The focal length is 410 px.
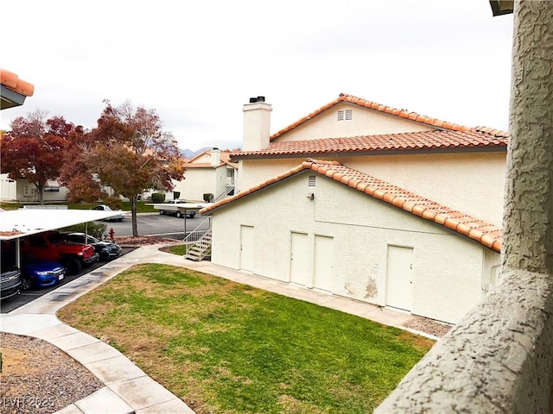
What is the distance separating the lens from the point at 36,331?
10352 mm

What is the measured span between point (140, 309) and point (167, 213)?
32110 millimetres

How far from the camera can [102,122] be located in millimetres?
24688

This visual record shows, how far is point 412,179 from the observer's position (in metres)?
14.8

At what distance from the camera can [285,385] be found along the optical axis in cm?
763

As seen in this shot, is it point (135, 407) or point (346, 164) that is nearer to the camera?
point (135, 407)

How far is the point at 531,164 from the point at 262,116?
1864cm

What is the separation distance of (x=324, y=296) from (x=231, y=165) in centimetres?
3981

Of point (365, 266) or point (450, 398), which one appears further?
point (365, 266)

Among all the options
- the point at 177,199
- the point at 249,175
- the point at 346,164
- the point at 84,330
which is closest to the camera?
the point at 84,330

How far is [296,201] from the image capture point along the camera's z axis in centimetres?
1562

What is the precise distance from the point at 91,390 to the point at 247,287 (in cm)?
808

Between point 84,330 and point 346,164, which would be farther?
point 346,164

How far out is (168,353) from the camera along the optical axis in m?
9.05

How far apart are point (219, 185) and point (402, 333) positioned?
145 ft

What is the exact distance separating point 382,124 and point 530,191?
1620cm

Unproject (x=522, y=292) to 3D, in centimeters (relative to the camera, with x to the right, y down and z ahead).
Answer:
(106, 37, 178)

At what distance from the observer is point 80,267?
1739 centimetres

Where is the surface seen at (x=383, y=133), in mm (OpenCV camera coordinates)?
(4501, -3116, 17375)

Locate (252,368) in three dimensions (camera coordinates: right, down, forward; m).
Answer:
(-0.48, 3.26, 8.28)

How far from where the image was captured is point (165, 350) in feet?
30.2

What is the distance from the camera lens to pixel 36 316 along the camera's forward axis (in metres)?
11.6

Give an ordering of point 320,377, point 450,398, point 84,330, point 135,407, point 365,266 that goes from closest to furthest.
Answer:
point 450,398, point 135,407, point 320,377, point 84,330, point 365,266
